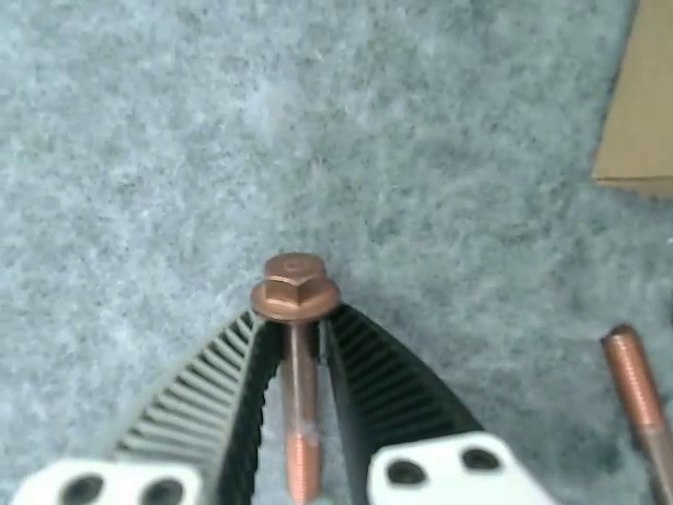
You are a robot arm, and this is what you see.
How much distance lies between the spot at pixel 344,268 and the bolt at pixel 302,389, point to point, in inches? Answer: Approximately 1.4 inches.
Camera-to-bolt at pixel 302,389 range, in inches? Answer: Approximately 4.8 inches.
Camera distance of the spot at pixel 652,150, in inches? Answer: Approximately 4.5 inches.
